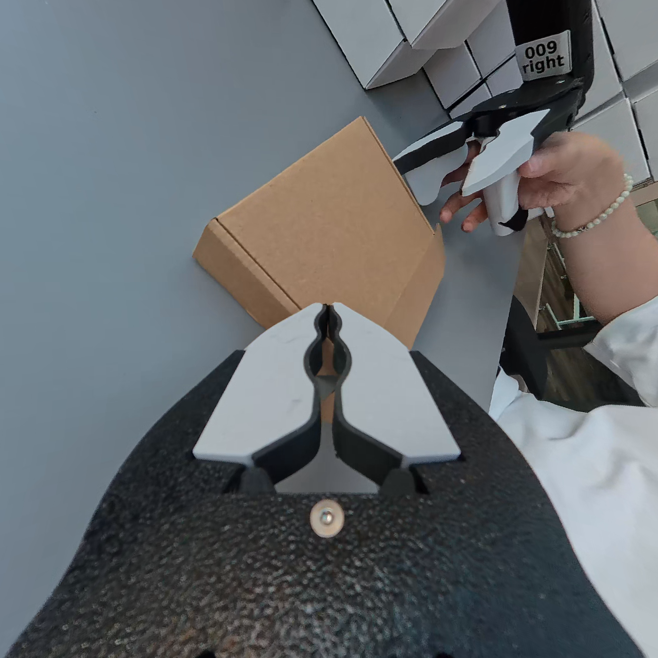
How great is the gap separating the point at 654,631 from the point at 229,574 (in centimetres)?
38.9

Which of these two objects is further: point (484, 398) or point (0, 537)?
point (484, 398)

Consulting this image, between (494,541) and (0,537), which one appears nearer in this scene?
(494,541)

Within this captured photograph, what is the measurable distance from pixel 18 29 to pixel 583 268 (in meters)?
0.513

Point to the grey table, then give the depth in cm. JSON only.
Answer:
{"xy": [107, 178], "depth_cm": 13.6}

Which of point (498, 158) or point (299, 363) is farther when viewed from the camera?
point (498, 158)

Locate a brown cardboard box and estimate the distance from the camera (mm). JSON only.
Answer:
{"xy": [320, 228], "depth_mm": 155}

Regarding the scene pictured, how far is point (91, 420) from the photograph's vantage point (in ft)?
0.377

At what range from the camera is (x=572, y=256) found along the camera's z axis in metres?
0.343

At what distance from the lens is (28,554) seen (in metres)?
0.098

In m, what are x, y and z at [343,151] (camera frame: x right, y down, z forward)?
(0.009, -0.114, 0.178)

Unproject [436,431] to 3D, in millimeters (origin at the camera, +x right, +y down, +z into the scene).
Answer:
(27, 25, 68)

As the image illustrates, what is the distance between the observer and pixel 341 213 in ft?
0.548

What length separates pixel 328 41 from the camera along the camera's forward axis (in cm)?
27.1

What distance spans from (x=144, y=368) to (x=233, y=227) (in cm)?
7.8

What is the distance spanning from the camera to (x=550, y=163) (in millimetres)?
230

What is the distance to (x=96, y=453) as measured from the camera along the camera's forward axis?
11.4 centimetres

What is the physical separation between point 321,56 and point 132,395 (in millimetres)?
326

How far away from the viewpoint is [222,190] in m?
0.172
